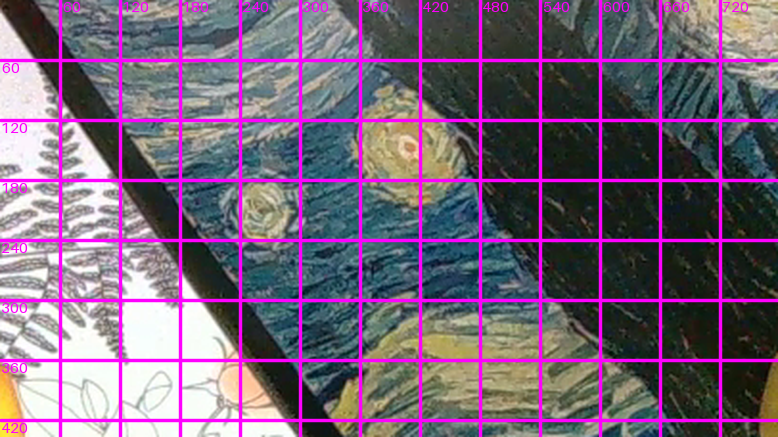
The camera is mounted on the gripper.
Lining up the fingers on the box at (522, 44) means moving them 1.7 centimeters to the right and 3.8 centimeters up.
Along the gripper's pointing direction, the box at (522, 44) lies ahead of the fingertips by 2.4 centimeters.
